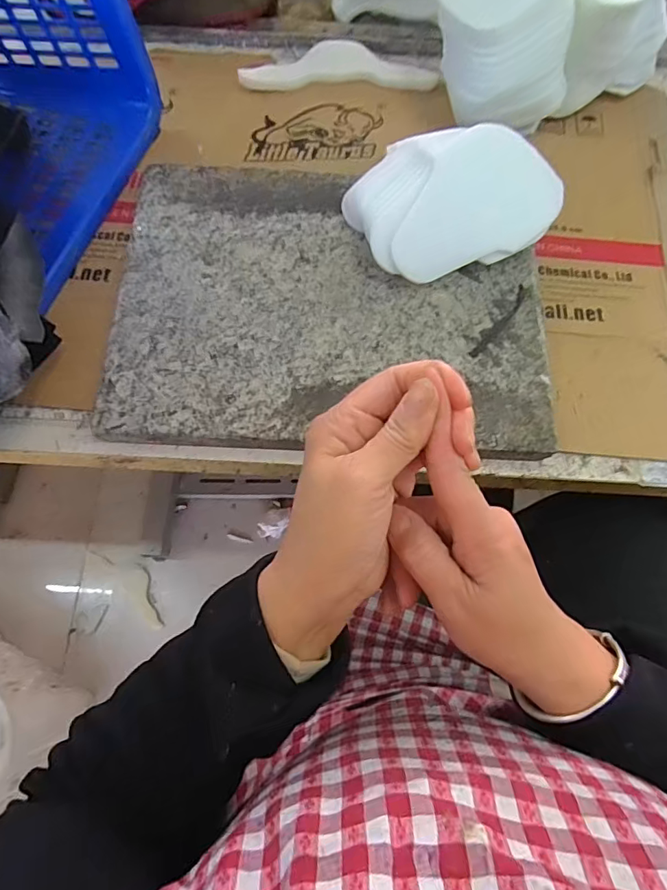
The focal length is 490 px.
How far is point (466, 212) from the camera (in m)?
0.442
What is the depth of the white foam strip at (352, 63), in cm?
58.7
